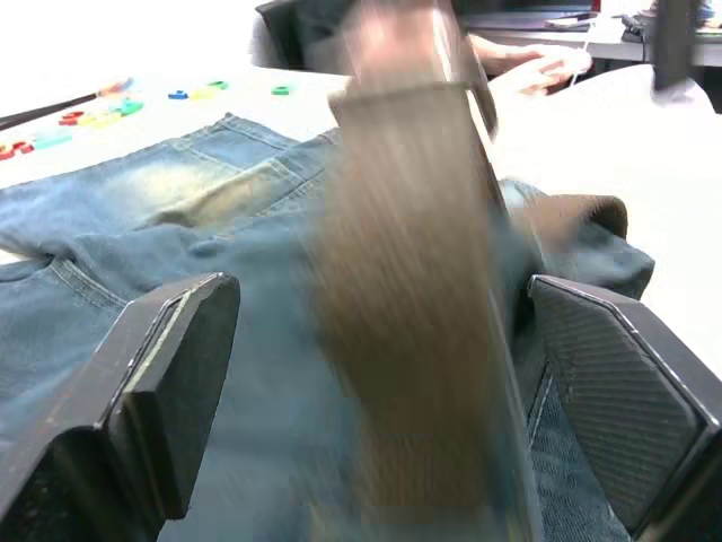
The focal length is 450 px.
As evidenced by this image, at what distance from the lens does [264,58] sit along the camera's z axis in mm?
920

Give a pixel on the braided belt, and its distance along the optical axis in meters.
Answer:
(406,338), 0.100 meters

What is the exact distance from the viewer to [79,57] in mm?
609

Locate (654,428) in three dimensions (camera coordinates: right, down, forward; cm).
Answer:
(4.4, 2.3, 6.5)

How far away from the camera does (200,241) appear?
30.4 centimetres

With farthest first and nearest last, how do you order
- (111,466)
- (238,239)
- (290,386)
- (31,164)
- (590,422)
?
(31,164), (238,239), (290,386), (590,422), (111,466)

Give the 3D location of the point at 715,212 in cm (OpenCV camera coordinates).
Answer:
(26.5, -4.3, 32.4)

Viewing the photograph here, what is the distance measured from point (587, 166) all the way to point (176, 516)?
1.387 feet

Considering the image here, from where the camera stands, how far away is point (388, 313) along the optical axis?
101 mm

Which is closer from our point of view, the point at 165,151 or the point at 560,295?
the point at 560,295

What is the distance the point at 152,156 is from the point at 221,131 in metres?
0.080

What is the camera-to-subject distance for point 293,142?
45.2 centimetres

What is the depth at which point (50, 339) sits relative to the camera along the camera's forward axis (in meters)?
0.237

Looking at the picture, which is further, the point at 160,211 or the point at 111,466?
the point at 160,211

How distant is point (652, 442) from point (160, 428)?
7.3 cm

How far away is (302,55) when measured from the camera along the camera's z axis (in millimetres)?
862

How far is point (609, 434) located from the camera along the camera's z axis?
75mm

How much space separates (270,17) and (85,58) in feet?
1.222
